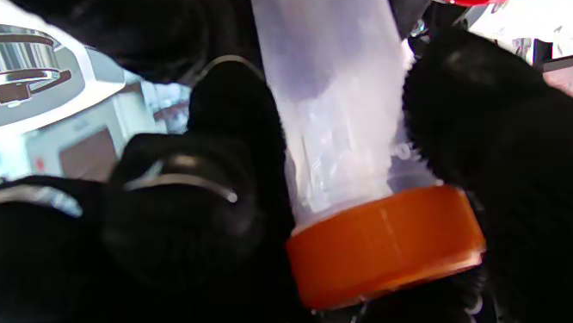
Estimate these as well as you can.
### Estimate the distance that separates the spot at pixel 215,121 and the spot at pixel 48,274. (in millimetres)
42 mm

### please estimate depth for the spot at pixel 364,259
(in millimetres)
83 mm

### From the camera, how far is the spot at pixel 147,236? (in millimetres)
66 mm

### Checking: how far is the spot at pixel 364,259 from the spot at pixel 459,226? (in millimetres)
18 mm

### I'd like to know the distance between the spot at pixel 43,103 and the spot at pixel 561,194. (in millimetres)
865 mm

